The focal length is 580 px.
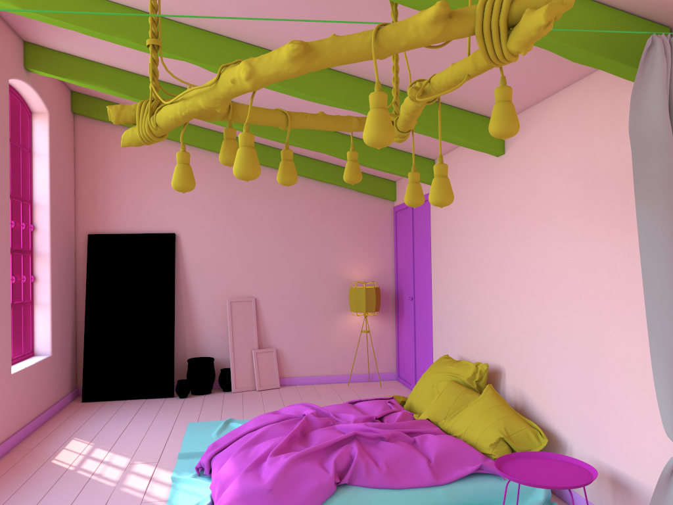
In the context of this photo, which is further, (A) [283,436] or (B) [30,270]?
(B) [30,270]

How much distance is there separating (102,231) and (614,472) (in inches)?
269

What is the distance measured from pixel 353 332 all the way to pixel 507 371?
3726 mm

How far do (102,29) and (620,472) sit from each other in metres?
4.79

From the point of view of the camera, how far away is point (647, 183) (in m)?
2.82

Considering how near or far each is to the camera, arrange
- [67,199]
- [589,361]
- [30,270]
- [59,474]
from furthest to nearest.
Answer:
1. [67,199]
2. [30,270]
3. [59,474]
4. [589,361]

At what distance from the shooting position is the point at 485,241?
215 inches

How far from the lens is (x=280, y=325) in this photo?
27.5 ft

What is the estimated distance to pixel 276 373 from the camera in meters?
8.22

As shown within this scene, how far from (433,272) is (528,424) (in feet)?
9.21

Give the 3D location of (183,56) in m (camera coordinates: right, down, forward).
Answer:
(-1.21, -1.60, 4.61)

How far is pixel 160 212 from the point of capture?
813cm

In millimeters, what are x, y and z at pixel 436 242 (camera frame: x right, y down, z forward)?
(1173, -198, 6823)

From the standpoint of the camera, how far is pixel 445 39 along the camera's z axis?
182cm

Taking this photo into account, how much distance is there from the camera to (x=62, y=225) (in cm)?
736

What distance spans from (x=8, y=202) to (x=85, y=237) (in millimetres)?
2323

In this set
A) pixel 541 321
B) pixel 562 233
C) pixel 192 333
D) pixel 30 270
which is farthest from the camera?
pixel 192 333

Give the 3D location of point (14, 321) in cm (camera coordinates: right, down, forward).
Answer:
(-350, 68, 634)

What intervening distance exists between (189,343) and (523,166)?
534cm

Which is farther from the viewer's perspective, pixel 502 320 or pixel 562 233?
pixel 502 320

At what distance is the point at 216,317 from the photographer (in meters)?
8.24

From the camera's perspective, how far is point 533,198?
4.57 metres

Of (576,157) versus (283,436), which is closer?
(576,157)
